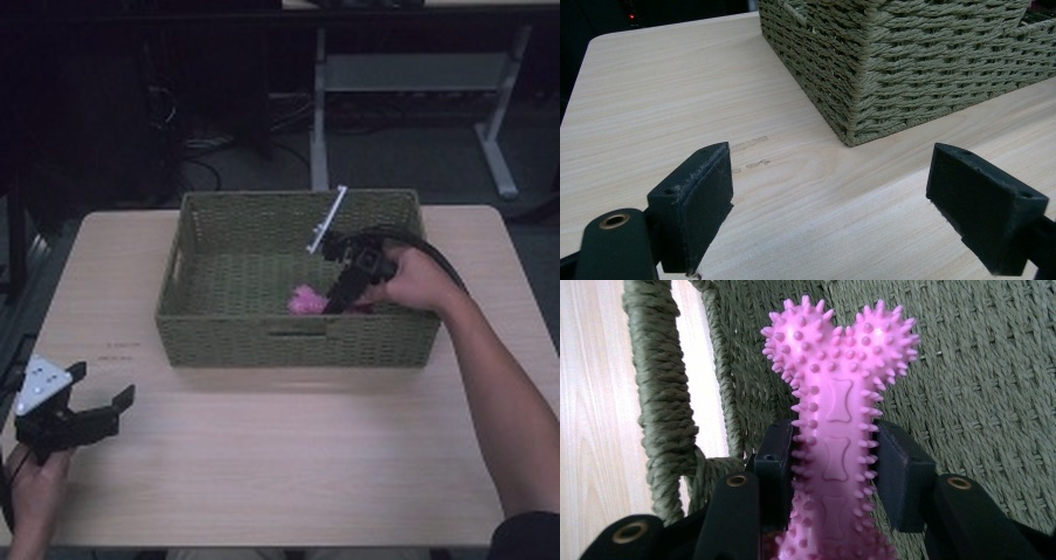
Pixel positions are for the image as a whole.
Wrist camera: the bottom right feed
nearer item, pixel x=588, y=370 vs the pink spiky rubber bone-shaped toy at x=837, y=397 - the pink spiky rubber bone-shaped toy at x=837, y=397
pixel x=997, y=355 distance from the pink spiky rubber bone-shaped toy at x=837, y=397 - 5 in
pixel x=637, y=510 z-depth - 8 in
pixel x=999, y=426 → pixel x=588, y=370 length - 13 in
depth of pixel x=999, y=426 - 6 in
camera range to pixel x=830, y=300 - 7 in
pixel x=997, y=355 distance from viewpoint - 6 in
